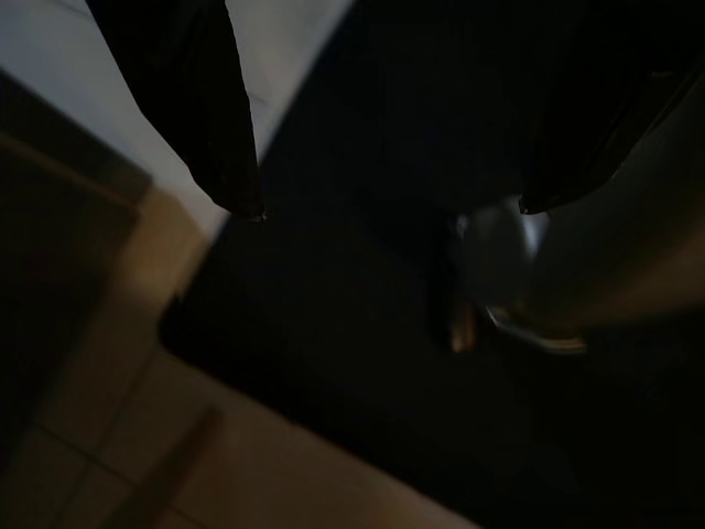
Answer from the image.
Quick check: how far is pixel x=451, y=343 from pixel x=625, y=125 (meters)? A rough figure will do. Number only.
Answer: 0.51
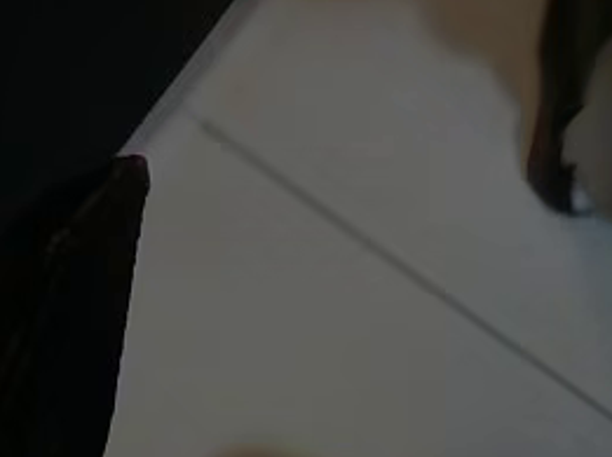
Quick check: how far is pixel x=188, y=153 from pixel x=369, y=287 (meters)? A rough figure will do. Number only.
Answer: 0.16
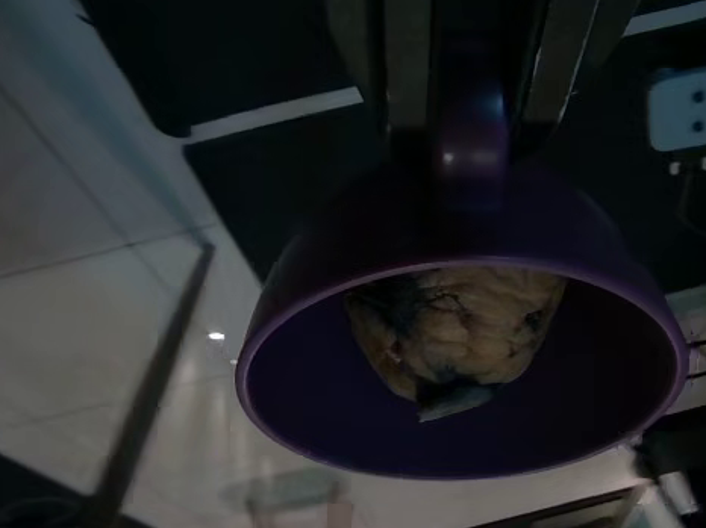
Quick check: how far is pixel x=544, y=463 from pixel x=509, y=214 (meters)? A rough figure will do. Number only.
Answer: 0.09
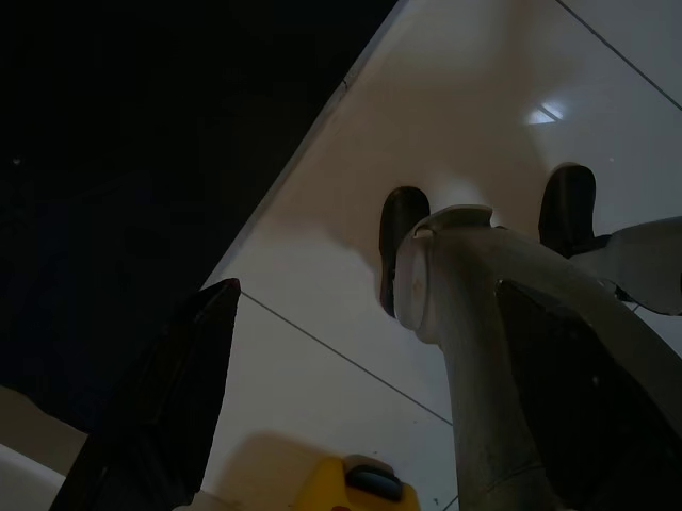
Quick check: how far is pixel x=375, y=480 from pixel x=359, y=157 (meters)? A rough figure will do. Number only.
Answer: 0.56
